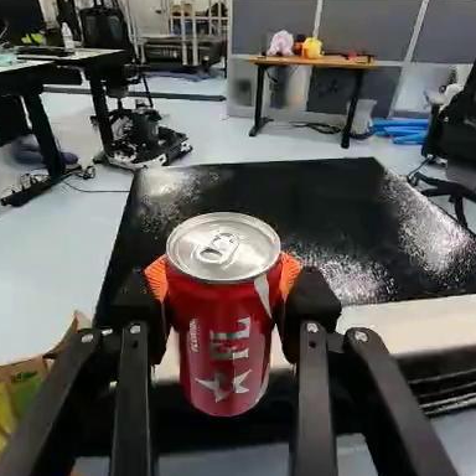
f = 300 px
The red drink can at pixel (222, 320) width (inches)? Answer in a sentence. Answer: To fit around the red drink can at pixel (222, 320), the fingers should spread 1.9 inches.
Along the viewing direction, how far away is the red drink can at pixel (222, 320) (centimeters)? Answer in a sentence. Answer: The distance between the lens and the red drink can at pixel (222, 320) is 13.5 centimeters.
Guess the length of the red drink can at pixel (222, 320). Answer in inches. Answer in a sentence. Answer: Along its longest axis, the red drink can at pixel (222, 320) measures 4.6 inches.
